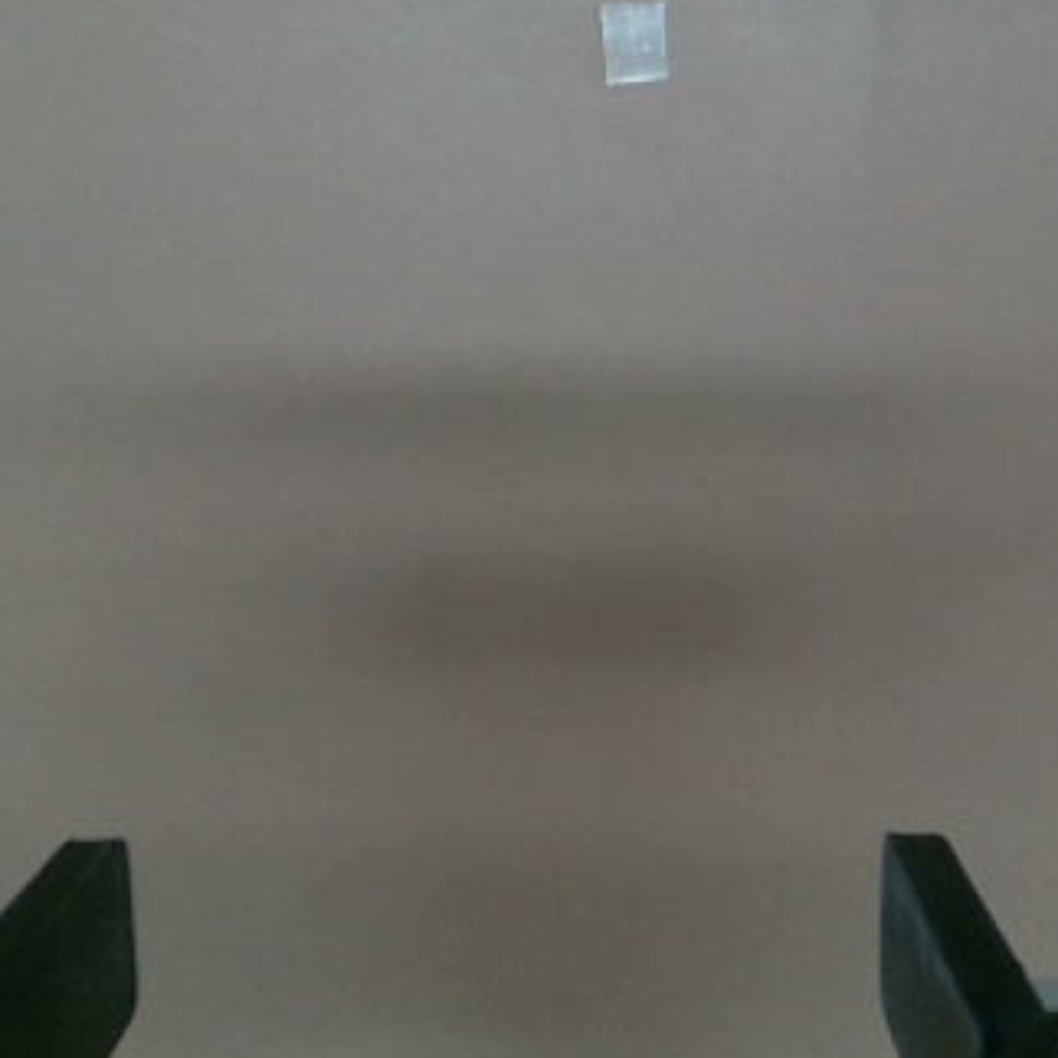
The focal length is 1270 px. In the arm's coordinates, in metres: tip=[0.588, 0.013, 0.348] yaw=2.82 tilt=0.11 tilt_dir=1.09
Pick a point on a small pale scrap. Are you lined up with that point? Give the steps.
Small pale scrap: at (637, 50)
Where the gripper would land: (576, 363)
Offset right in the picture: about 0.027 m
Offset up in the picture: about 0.122 m
Picture right, in the arm's axes = (cos(yaw), sin(yaw)) = (cos(2.82), sin(2.82)) = (-0.949, 0.316)
Picture up, in the arm's axes = (-sin(yaw), cos(yaw)) = (-0.316, -0.949)
Move = offset right * picture right + offset up * picture up = 0.027 * (-0.949, 0.316) + 0.122 * (-0.316, -0.949) = (-0.064, -0.107) m
Goal = tip + move = (0.588, 0.013) + (-0.064, -0.107) = (0.524, -0.094) m
Length of the move = sqrt((-0.064)^2 + (-0.107)^2) = 0.125 m
Lined up (within 0.02 m)? 0.125 >= 0.02, so no
